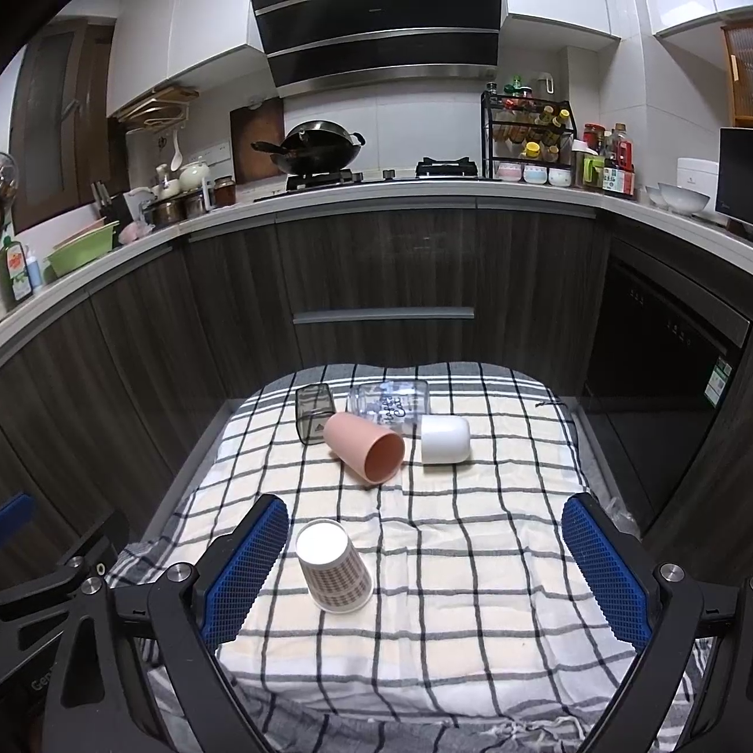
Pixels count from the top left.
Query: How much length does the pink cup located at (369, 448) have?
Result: 0.119 m
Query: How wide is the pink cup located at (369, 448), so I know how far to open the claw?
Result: 0.067 m
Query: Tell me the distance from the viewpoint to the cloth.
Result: 0.303 m
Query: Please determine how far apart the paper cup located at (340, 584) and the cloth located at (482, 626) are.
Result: 0.148 m
